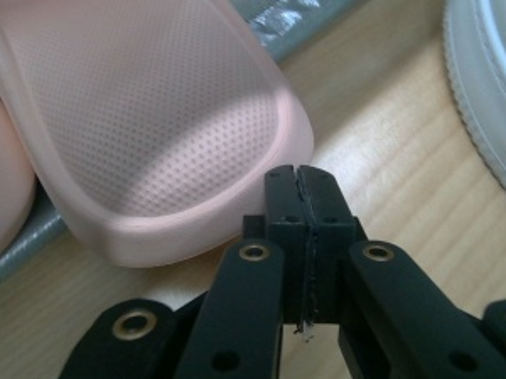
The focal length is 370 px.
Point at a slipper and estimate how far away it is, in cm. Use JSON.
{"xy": [156, 110], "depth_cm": 11.2}
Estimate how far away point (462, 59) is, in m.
0.152
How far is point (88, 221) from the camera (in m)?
0.100
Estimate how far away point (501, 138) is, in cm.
13.9
